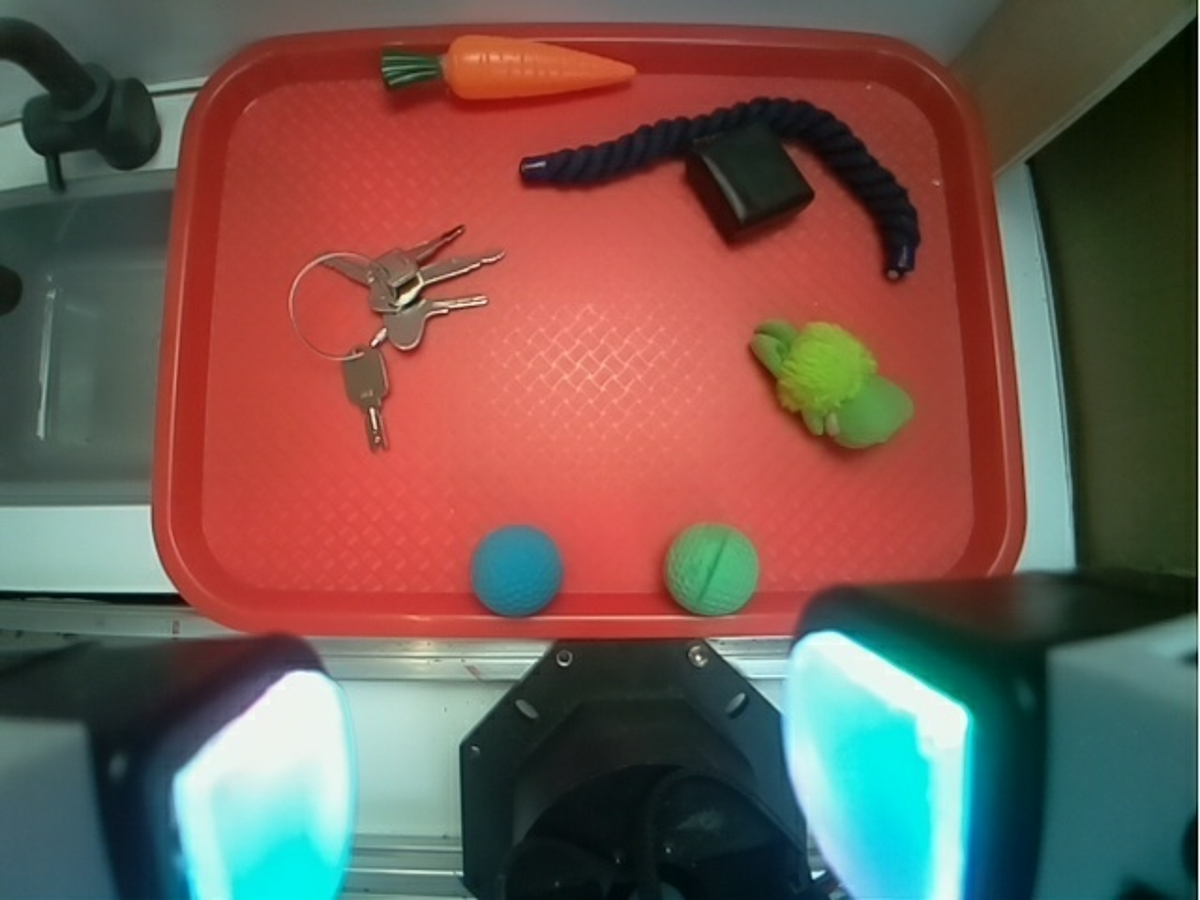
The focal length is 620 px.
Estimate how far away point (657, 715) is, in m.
0.245
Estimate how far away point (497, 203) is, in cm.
30.7
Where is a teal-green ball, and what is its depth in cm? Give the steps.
Pixel: (713, 570)
Edge pixels: (664, 570), (758, 570)
Size in pixels = 758 - 664 = 94 px
Physical size ~ 3.9 cm
Distance from the camera = focal length * physical size / size in pixels = 620 * 3.9 / 94 = 25.7 cm
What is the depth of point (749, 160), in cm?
28.6
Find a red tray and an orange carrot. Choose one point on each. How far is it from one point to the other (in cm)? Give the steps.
Red tray: at (209, 544), depth ~ 29.2 cm
Orange carrot: at (516, 70), depth ~ 29.4 cm
Difference in the image plane ~ 27.5 cm
Depth difference = 29.4 - 29.2 = 0.2 cm
Straight-line distance = sqrt(difference in the image plane**2 + depth difference**2) = sqrt(27.5**2 + 0.2**2) = 27.5 cm
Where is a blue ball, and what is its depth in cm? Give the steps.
Pixel: (516, 570)
Edge pixels: (471, 570), (561, 570)
Size in pixels = 561 - 471 = 90 px
Physical size ~ 3.9 cm
Distance from the camera = focal length * physical size / size in pixels = 620 * 3.9 / 90 = 26.9 cm
